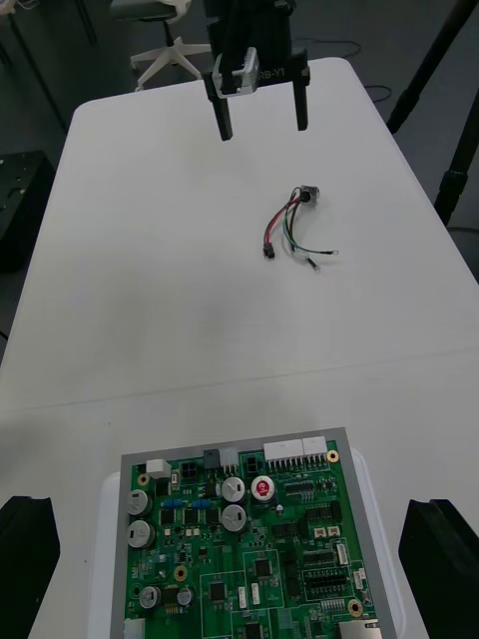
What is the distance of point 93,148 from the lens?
915 millimetres

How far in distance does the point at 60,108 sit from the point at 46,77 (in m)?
0.591

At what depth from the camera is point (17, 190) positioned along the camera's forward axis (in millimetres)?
1939

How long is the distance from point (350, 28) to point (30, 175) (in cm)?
265.6

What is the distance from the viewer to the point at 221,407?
49.4 centimetres

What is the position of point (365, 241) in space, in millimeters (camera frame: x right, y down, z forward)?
(211, -128, 628)

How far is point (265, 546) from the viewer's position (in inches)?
11.48

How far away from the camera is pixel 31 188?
1958 mm

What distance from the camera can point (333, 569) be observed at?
0.277m

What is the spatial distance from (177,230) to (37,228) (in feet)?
5.296

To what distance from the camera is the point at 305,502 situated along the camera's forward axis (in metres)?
0.303

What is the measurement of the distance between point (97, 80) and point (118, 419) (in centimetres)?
317.2

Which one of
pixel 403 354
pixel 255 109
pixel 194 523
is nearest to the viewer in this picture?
pixel 194 523

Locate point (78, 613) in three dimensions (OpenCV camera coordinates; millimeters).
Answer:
(-155, 292, 387)

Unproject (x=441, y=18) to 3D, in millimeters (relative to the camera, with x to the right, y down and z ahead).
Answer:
(1533, -2232, 2869)

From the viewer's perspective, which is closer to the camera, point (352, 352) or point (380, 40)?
point (352, 352)

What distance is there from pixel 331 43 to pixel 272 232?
3009 mm

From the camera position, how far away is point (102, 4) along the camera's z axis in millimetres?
3806

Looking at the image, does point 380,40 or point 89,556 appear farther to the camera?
point 380,40

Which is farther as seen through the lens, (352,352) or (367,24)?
(367,24)

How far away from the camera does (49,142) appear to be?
247.1 cm

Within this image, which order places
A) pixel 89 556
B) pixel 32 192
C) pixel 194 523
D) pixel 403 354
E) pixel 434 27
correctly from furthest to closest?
pixel 434 27 > pixel 32 192 > pixel 403 354 > pixel 89 556 > pixel 194 523

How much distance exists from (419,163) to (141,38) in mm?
2618
